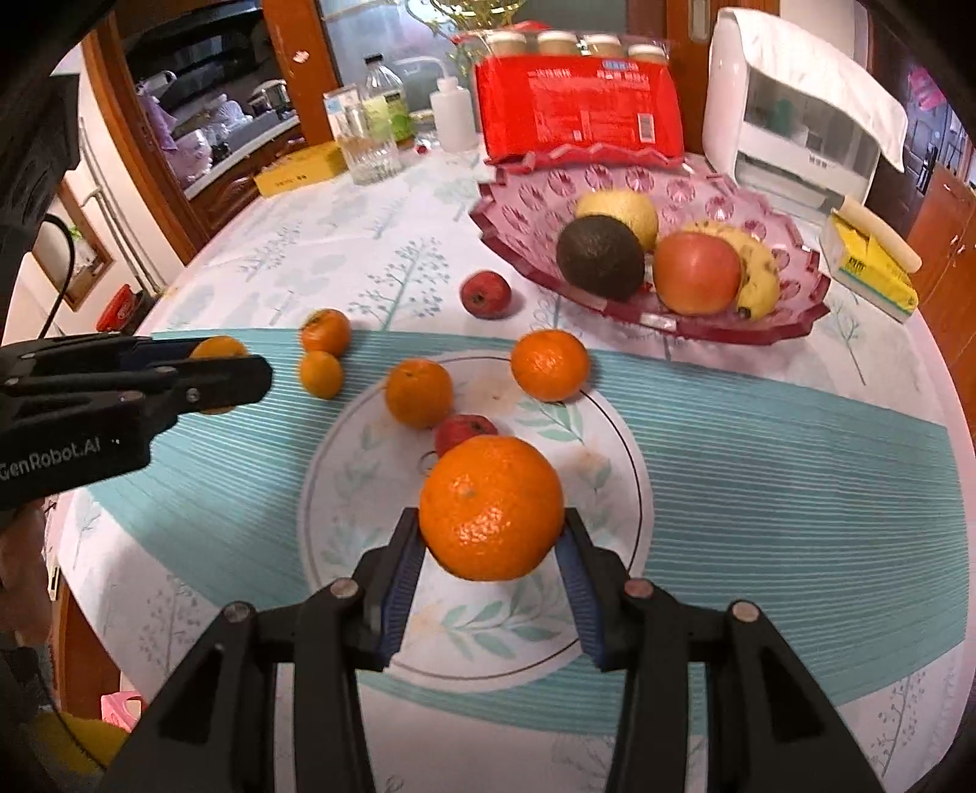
I'm about to grab the red fruit located at (486, 293). How wide is it?
about 3.6cm

Which one is farther, camera-wise: the red fruit located at (486, 293) or the white patterned plate?
the red fruit

The larger orange located at (493, 494) width?
about 4.4cm

Next: the larger orange located at (493, 494) or the avocado located at (598, 254), which is closer to the camera?
the larger orange

